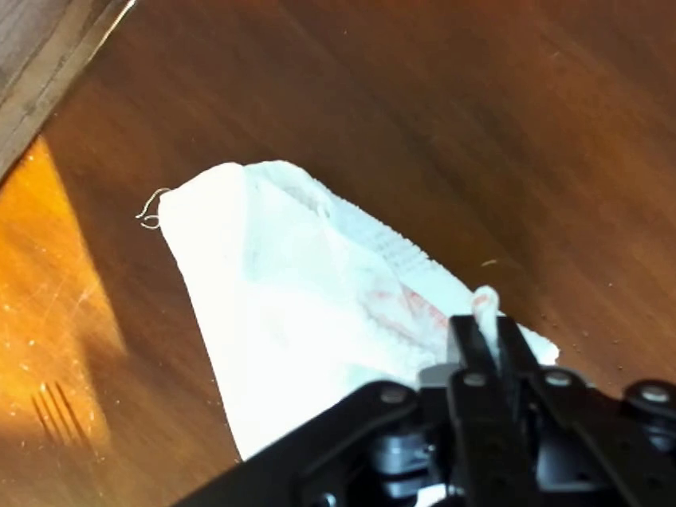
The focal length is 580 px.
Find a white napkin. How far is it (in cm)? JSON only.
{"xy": [323, 297], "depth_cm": 25.6}
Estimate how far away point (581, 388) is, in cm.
12.5
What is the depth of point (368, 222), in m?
0.266
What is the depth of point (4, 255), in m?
0.298
